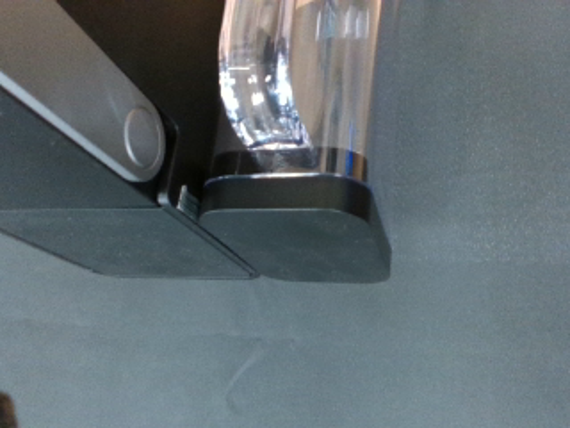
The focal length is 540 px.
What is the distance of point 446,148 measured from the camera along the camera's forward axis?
43.9 centimetres

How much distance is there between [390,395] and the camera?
38.4cm

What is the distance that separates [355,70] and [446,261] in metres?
0.21

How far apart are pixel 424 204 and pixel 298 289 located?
0.395ft

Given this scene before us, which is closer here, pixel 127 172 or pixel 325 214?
pixel 127 172

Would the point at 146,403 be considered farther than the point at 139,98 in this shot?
Yes

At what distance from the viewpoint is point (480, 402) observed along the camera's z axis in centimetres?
36.6

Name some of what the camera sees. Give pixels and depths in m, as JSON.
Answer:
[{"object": "machine", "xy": [285, 223], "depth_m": 0.237}]

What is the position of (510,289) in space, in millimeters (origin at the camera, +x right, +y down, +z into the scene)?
(152, 54, 385)

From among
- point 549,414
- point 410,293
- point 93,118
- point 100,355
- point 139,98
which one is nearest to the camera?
point 93,118

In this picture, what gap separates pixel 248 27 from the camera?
21.1 centimetres

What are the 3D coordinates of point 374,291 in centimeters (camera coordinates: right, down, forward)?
(6.1, 6.0, 41.4)

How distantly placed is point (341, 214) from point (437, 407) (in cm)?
21.5

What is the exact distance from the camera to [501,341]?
37.6 centimetres

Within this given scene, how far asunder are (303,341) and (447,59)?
10.50 inches

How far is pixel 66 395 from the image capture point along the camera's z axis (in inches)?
18.20

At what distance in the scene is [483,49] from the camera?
18.28 inches

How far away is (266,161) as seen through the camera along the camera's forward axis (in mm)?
230
